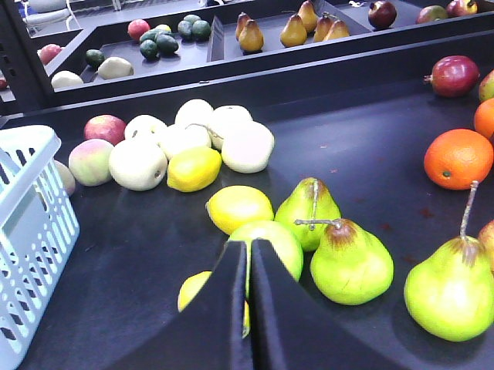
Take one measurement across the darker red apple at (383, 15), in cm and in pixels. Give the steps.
Physical size ≈ 7.9 cm
Edges: (368, 15), (396, 15)
Size in pixels = 396 - 368 = 28 px
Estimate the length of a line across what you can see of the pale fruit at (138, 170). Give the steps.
Physical size ≈ 8.3 cm
Edges: (138, 137), (138, 190)
Size in pixels = 190 - 137 = 53 px
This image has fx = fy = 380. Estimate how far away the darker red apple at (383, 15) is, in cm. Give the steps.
Depth = focal length * physical size / size in pixels = 380 * 7.9 / 28 = 107.2 cm
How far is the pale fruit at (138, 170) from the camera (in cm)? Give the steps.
Depth = focal length * physical size / size in pixels = 380 * 8.3 / 53 = 59.5 cm
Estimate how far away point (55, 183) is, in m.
0.473
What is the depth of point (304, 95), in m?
0.819
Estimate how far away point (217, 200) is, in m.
0.475
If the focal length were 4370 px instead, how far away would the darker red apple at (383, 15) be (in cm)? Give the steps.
Depth = focal length * physical size / size in pixels = 4370 * 7.9 / 28 = 1233.0 cm
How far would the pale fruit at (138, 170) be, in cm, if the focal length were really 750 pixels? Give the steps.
Depth = focal length * physical size / size in pixels = 750 * 8.3 / 53 = 117.5 cm
